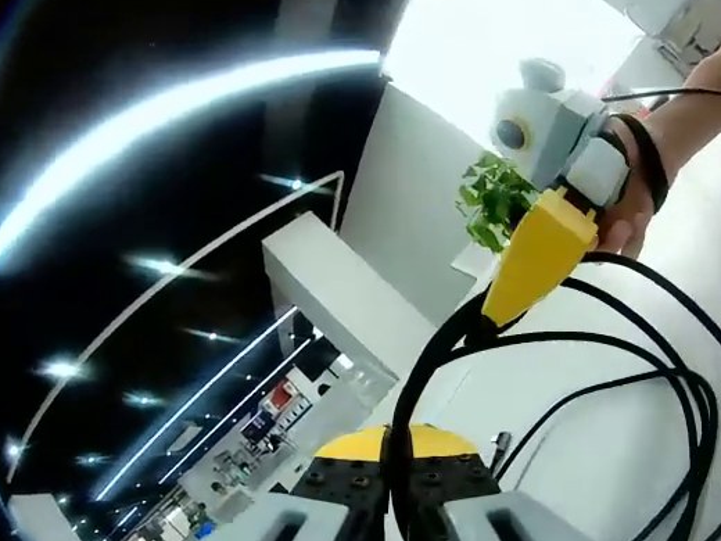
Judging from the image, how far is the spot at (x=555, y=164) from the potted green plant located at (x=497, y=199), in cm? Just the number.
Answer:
74.3
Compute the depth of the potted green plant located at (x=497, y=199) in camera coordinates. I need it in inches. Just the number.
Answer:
32.2
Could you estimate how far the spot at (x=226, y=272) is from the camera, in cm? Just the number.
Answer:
338.0
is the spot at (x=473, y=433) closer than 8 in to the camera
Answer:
Nope
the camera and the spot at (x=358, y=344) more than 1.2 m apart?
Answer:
Yep
